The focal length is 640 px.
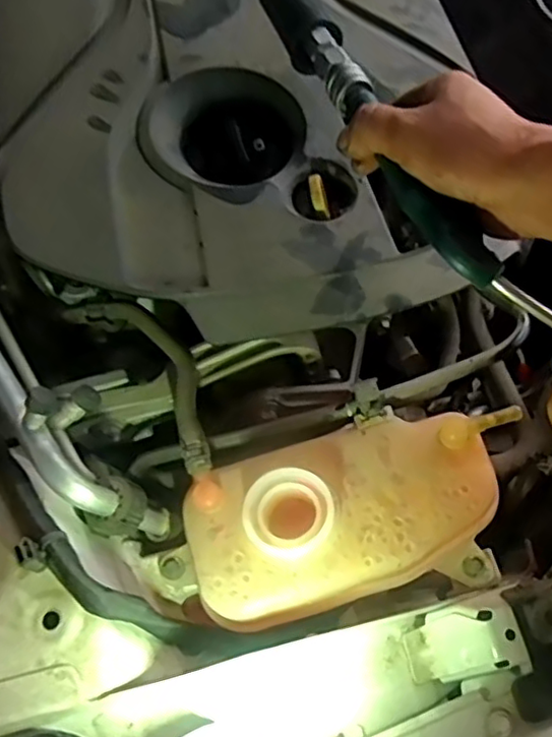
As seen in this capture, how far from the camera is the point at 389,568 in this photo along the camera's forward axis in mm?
419

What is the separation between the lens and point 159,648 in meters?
0.433

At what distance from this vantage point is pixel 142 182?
53.0 cm

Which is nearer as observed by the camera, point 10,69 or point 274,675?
point 274,675

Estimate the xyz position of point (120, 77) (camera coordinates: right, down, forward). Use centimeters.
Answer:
(-11.7, -22.4, 57.3)

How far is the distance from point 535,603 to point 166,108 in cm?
47.6

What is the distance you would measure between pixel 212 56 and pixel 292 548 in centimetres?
40.7

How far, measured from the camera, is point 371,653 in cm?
43.2

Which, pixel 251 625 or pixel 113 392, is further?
pixel 113 392

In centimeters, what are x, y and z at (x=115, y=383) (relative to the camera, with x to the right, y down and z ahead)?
(-12.5, 1.7, 54.2)

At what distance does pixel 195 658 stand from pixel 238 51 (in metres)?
0.488

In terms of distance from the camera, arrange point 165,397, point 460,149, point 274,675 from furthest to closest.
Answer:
point 165,397, point 274,675, point 460,149

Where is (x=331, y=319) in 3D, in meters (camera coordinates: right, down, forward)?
(0.044, -0.033, 0.480)

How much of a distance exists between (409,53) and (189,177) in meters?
0.229

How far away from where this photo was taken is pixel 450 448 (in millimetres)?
444

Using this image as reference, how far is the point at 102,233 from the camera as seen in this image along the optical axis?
1.683 feet

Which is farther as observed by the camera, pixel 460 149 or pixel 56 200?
pixel 56 200

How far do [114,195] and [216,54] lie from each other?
15.6 centimetres

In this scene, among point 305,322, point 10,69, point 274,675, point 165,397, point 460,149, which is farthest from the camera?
point 10,69

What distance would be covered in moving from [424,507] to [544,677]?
0.145 meters

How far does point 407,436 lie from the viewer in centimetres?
45.5

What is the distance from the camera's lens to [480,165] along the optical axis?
0.345 meters

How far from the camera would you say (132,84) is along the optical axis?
22.43 inches
